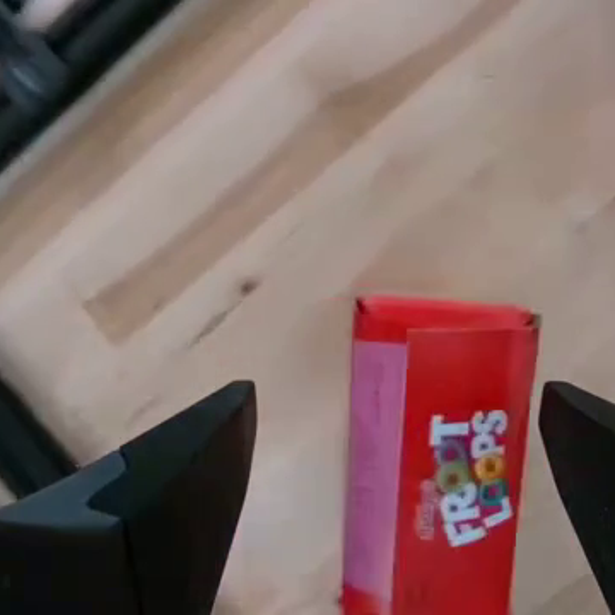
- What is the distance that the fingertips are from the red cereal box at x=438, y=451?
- 1.0 cm
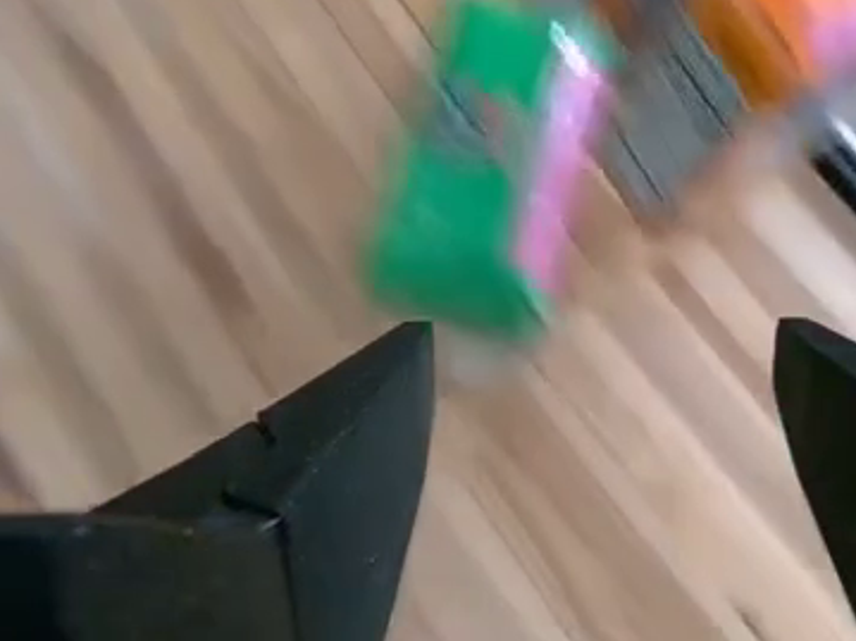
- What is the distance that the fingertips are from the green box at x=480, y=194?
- 6.5 cm
